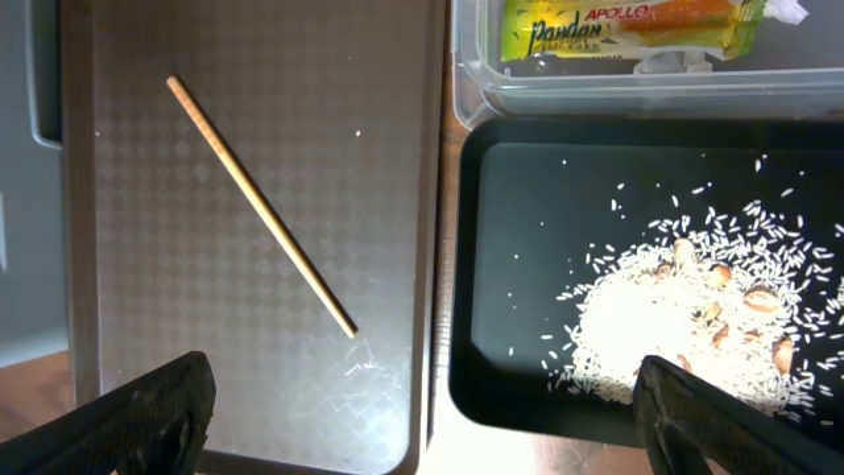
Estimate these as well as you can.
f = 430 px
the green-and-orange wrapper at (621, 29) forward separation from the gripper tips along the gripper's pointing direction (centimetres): 19.7
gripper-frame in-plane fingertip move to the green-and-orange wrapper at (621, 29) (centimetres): right 11.5 and up 7.8
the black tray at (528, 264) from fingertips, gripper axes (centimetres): right 7.2, down 6.5 and forward 18.1
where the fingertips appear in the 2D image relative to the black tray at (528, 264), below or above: below
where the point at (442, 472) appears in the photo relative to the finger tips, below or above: below
